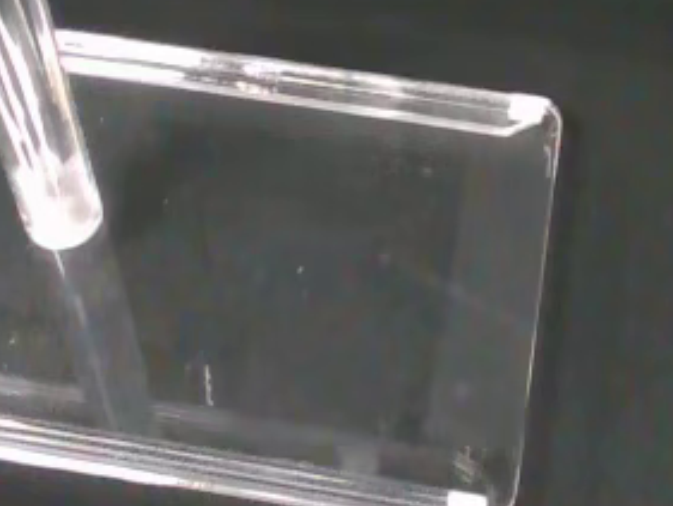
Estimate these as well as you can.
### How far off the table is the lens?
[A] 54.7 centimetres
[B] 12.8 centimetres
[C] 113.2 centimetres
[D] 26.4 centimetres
D

